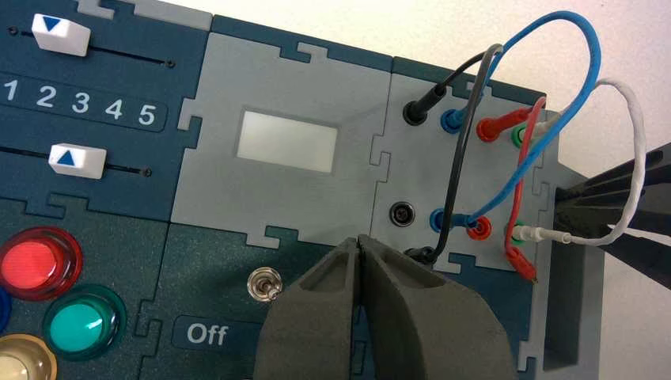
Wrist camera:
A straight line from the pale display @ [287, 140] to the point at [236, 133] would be 0.025 meters long.
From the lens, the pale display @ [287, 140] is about 0.174 meters away.
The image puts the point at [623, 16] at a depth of 0.316 meters.
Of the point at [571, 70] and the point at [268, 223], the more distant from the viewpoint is the point at [571, 70].
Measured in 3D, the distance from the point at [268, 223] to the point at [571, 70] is 0.286 meters.
